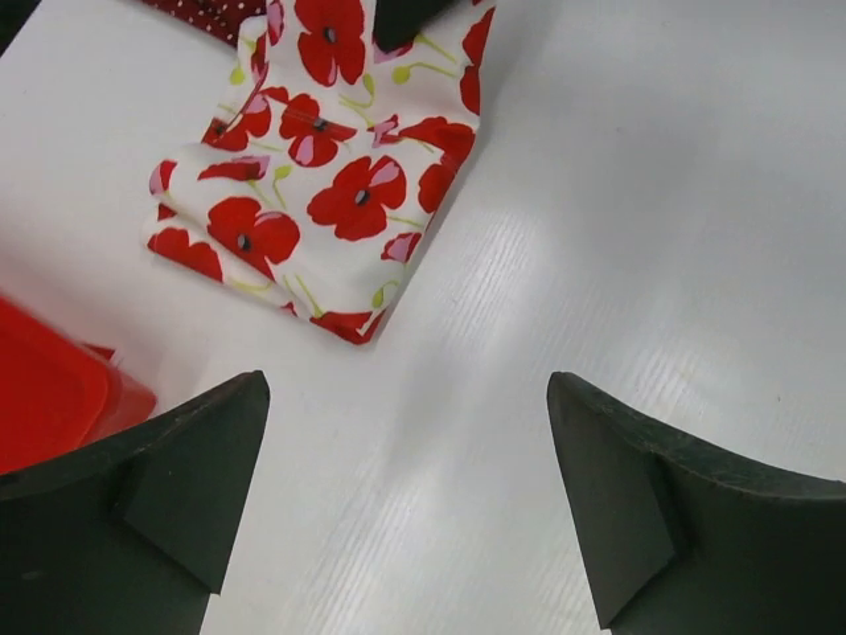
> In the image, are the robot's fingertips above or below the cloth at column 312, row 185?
In the image, the robot's fingertips are below the cloth at column 312, row 185.
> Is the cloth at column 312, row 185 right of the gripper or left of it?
Easy: left.
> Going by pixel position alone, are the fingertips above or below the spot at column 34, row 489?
The fingertips appear above the spot at column 34, row 489 in the photo.
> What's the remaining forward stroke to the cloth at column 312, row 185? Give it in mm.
The cloth at column 312, row 185 is 219 mm ahead.
